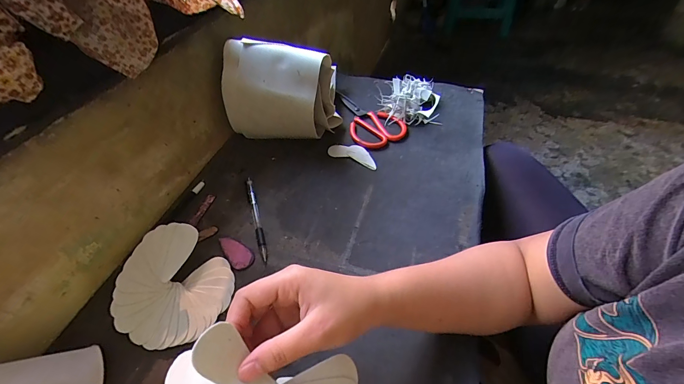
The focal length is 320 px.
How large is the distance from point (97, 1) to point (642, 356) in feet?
1.873

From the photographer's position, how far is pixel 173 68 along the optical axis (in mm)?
466

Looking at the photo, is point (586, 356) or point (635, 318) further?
point (586, 356)

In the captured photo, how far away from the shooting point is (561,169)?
1171mm

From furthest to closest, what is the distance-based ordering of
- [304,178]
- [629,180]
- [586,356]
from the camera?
[629,180], [304,178], [586,356]

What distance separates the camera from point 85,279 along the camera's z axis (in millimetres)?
397

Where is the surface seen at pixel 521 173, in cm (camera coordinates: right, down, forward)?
(30.1, -3.1, 54.2)

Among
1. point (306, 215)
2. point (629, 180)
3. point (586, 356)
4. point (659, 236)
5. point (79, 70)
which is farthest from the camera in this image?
point (629, 180)

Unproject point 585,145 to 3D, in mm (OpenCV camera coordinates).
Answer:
(949, -182, 1265)

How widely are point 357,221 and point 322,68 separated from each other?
24.9 cm

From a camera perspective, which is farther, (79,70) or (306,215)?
(306,215)

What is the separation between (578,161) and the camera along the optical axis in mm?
1205

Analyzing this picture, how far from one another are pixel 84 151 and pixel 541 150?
54.30 inches

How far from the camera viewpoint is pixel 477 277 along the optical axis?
1.020 ft

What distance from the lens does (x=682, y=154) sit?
1.194 meters

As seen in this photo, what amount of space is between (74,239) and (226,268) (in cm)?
17.3

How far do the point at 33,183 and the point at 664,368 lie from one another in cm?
54.0

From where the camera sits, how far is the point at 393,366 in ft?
1.058

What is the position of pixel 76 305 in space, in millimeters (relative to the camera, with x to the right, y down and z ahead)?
(-318, 136, 389)

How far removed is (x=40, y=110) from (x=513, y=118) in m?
1.494

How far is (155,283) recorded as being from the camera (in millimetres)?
386

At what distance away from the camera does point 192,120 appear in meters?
0.517
